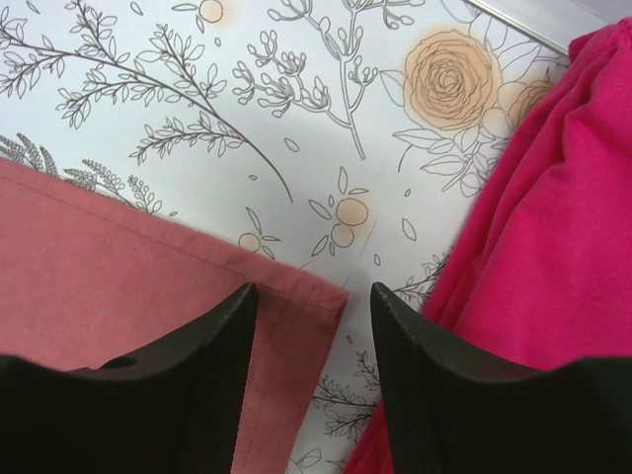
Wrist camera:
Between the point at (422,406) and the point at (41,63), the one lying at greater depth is the point at (41,63).
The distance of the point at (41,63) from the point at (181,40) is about 5.2 centimeters.
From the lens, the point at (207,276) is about 15.2 centimeters away.
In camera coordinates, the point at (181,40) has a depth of 14.6 centimeters.
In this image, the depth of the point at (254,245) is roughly 15.3 centimeters.
